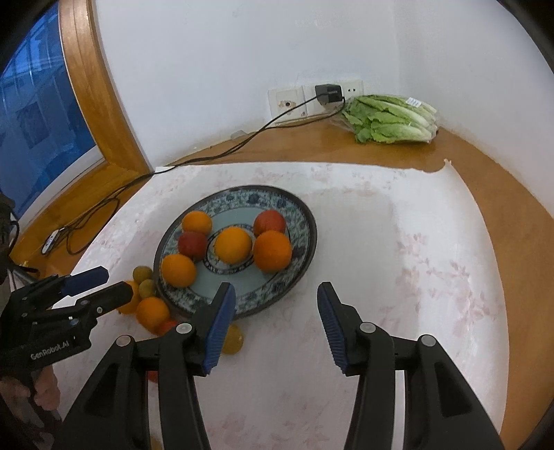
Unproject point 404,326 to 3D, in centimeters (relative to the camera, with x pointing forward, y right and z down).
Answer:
(13.4, 10.0, 7.4)

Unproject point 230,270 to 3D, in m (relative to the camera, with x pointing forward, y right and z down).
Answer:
(0.201, -0.046, 0.036)

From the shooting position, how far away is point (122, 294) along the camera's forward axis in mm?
134

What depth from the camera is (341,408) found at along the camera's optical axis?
0.105 meters

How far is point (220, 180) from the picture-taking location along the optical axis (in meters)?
0.338

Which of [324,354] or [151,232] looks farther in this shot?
[151,232]

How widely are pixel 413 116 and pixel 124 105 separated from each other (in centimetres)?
61.0

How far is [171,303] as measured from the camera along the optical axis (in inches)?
6.54

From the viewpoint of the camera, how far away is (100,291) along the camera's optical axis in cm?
11.7

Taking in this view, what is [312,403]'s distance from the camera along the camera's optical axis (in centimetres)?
11.2

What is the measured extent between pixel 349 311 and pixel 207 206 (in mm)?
227

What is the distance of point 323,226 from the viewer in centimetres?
22.4

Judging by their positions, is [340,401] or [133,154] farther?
[133,154]

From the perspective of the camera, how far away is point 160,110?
1.223 feet

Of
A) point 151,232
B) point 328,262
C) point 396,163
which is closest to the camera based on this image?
point 328,262

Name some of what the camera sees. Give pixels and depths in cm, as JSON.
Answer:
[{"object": "small yellow fruit", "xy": [232, 341], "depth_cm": 13.9}, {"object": "wall sockets", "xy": [287, 102], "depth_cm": 44.9}, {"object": "blue patterned plate", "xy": [305, 249], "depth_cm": 19.0}]

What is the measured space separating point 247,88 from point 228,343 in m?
0.496

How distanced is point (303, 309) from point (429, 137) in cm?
37.3
